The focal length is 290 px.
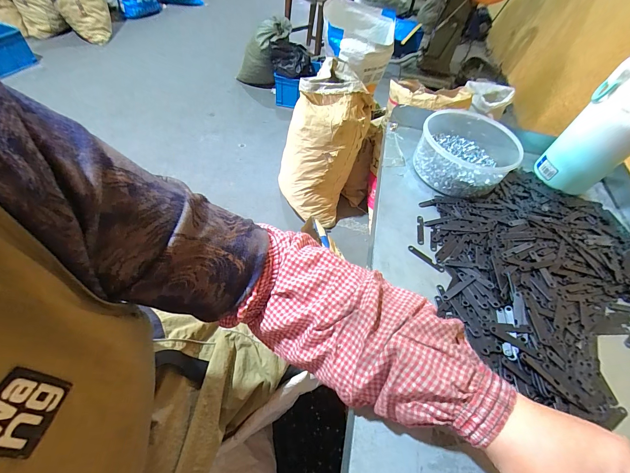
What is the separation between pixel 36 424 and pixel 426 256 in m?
0.383

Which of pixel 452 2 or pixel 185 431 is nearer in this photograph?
pixel 185 431

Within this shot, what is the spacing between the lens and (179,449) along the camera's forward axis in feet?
1.184

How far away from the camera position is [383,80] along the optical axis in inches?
96.16

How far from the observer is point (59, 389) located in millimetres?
173

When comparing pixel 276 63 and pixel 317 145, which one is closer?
pixel 317 145

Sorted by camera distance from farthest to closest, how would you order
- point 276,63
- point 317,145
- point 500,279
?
point 276,63 > point 317,145 > point 500,279

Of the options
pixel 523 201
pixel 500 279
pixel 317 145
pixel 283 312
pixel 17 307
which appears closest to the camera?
pixel 17 307

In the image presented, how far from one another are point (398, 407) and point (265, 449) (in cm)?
53.7

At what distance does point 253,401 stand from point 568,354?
17.18 inches

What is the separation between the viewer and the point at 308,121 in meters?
1.135

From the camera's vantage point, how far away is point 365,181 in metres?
1.605

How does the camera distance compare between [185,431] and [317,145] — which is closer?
[185,431]

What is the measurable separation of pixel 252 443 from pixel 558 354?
0.569 m

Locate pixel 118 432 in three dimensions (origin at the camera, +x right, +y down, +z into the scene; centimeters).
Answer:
(-14.4, 14.3, 21.0)

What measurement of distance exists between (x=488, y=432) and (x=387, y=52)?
5.128 feet

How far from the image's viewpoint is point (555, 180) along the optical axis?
0.484m

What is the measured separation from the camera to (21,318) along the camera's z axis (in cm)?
15.1

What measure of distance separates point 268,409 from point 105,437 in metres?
0.341

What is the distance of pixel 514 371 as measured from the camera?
0.952 ft

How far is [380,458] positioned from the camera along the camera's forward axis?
0.246 metres

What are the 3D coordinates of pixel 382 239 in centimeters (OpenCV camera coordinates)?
(9.1, 0.4, 38.9)

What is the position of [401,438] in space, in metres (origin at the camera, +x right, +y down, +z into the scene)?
(0.077, 0.180, 0.257)
